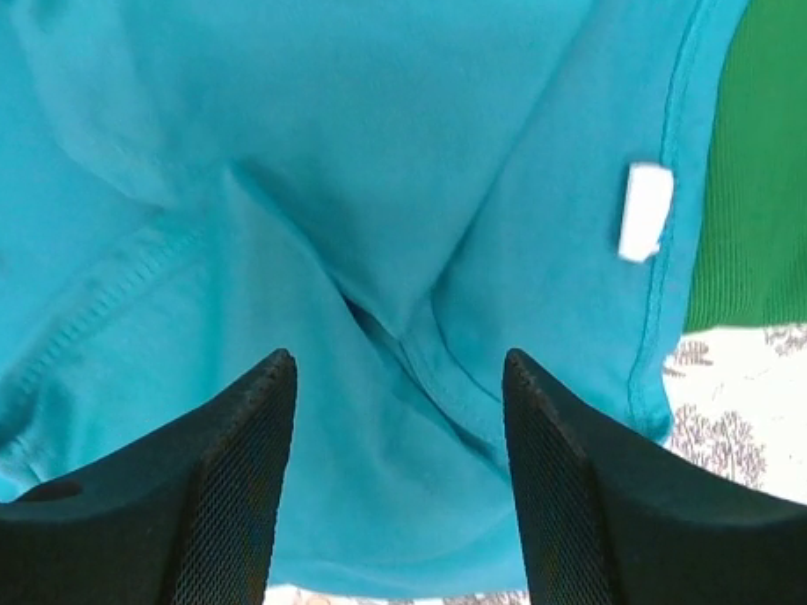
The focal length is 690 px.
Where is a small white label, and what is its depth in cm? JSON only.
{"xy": [651, 180], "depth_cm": 19.0}
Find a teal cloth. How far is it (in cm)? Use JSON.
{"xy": [194, 109], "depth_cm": 19.4}
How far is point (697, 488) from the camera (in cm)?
7.5
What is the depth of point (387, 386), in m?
0.207
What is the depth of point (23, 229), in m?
0.221
